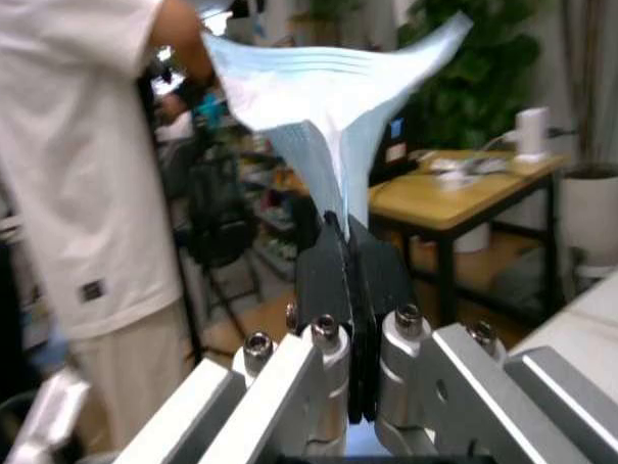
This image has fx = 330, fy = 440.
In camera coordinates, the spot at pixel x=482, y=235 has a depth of 258.1 cm.
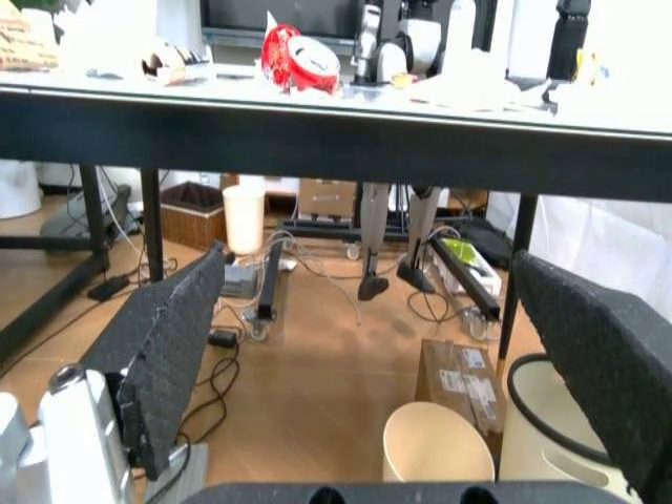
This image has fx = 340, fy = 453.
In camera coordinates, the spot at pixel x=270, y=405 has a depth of 113.6 cm.
